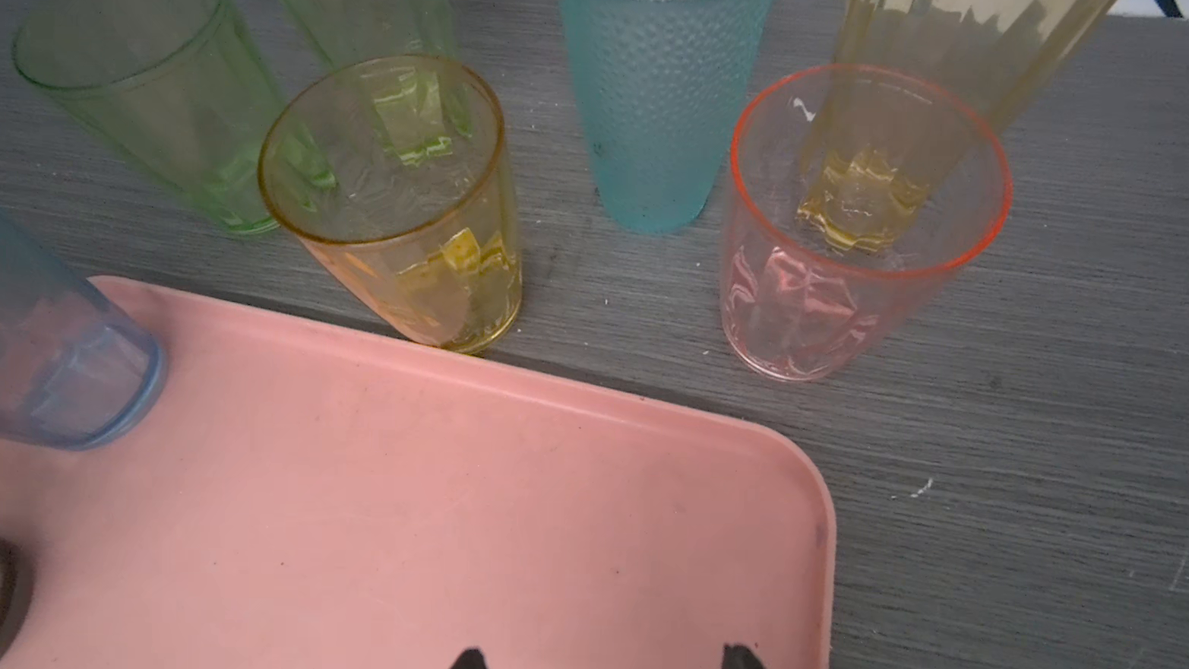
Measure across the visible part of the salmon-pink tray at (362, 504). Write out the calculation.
Actual size ≈ 32.4 cm
Edges: (29, 553), (833, 553)
Size in pixels = 833 - 29 = 804 px
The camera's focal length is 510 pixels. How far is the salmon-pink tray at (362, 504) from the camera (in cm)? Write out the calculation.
Depth = focal length · actual size / size in pixels = 510 · 32.4 / 804 = 20.6 cm
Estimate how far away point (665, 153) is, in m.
0.213
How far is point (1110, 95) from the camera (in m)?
0.291
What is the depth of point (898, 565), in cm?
19.5
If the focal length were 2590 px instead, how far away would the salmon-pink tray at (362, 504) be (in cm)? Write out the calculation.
Depth = focal length · actual size / size in pixels = 2590 · 32.4 / 804 = 104.4 cm
